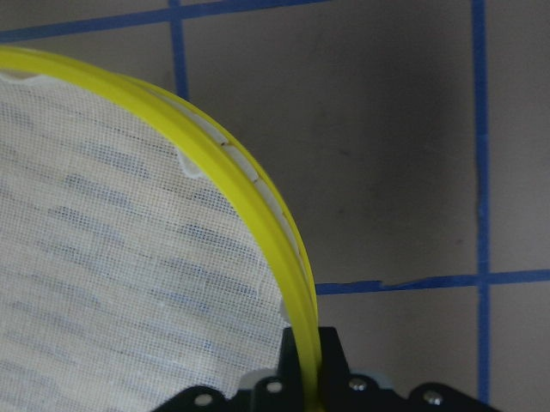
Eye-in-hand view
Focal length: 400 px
Looking through the camera, the point at 498,50 is about 12.1 inches away.
When the point at 187,179 and the point at 293,23 are compared by distance to the camera, the closer is the point at 187,179.
The point at 309,347 is at a depth of 4.9 inches.
